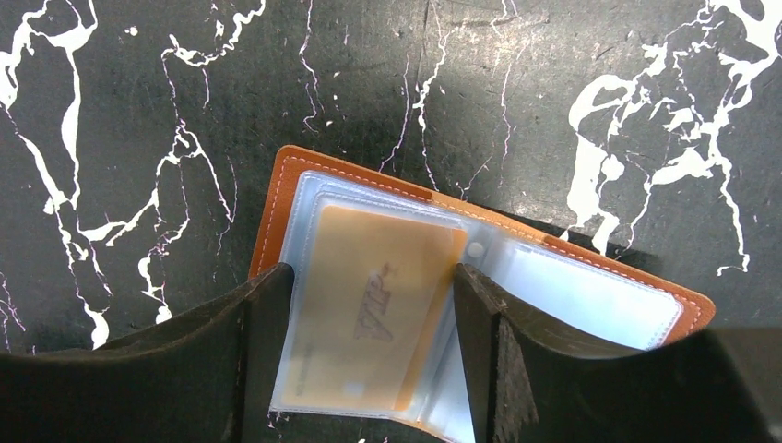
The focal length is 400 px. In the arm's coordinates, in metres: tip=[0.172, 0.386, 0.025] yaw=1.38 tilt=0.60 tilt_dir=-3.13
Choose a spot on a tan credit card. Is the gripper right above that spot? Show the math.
Tan credit card: pixel (384, 257)
Spot straight below the gripper: (370, 272)
Offset right in the picture: about 0.006 m
Offset up in the picture: about 0.008 m
Picture right, in the arm's axes = (cos(yaw), sin(yaw)) = (cos(1.38), sin(1.38)) = (0.190, 0.982)
Picture up, in the arm's axes = (-sin(yaw), cos(yaw)) = (-0.982, 0.190)
Move = offset right * picture right + offset up * picture up = 0.006 * (0.190, 0.982) + 0.008 * (-0.982, 0.190) = (-0.007, 0.007) m
Target = tip + move = (0.172, 0.386) + (-0.007, 0.007) = (0.165, 0.393) m
Distance to move = sqrt((-0.007)^2 + 0.007^2) = 0.010 m
Lined up (within 0.02 m)? 0.010 < 0.02, so yes
